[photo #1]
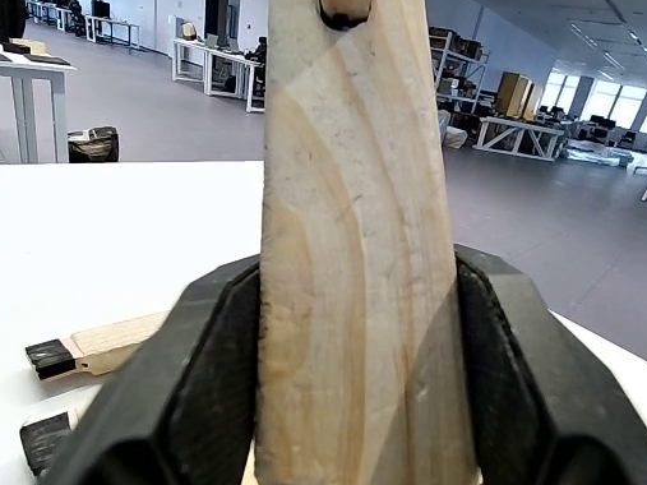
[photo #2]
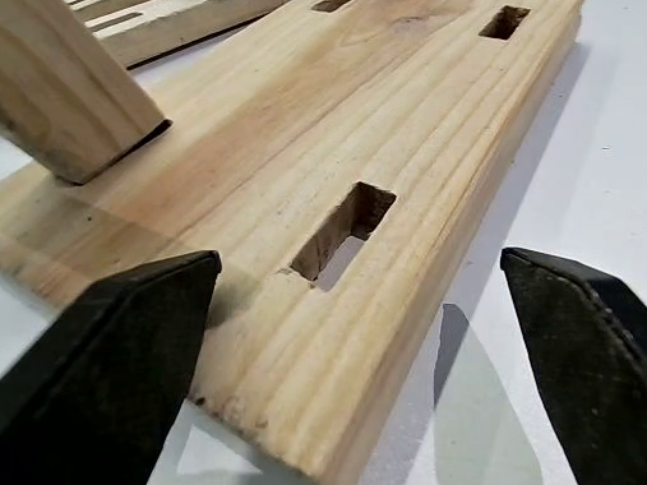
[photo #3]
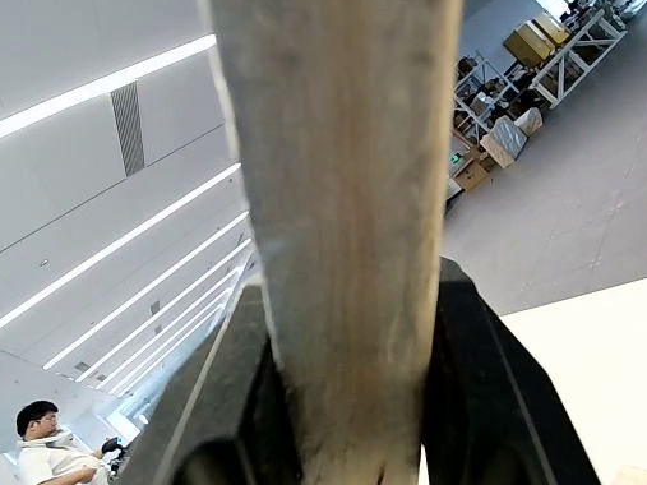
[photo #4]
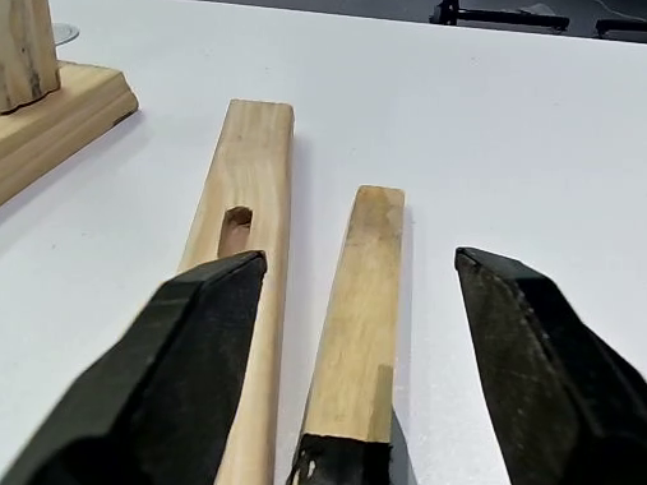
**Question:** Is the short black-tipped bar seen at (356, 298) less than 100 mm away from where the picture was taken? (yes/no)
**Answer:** no

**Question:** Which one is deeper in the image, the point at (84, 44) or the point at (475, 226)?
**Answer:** the point at (84, 44)

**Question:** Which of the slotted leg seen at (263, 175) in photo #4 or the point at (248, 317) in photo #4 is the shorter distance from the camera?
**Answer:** the point at (248, 317) in photo #4

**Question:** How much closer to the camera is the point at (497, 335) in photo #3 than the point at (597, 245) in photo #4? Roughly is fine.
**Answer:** 129 mm

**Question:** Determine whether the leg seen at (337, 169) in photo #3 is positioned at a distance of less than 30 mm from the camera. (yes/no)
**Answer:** no

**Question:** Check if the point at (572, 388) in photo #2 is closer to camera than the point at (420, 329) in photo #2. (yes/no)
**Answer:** yes

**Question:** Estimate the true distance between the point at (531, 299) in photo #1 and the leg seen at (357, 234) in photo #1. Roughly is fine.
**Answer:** 33 mm

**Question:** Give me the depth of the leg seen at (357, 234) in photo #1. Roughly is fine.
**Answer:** 77 mm

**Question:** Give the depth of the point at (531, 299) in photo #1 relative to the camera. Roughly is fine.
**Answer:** 64 mm

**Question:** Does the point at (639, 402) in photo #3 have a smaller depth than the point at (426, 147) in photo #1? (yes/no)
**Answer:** no

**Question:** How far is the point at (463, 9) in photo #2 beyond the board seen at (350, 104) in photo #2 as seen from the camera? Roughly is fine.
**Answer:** 38 mm

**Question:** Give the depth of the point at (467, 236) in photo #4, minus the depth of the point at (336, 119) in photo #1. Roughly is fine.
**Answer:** 114 mm

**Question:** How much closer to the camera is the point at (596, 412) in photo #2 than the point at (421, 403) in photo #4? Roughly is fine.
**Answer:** 77 mm

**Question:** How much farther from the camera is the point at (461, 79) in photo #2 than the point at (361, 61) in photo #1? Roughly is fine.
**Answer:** 66 mm

